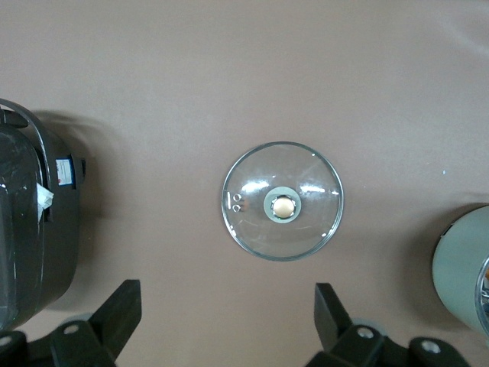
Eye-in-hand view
the lid at pixel (283, 191)_width (metres) ... 0.241
range to the lid at pixel (283, 191) (metres) ... 0.562
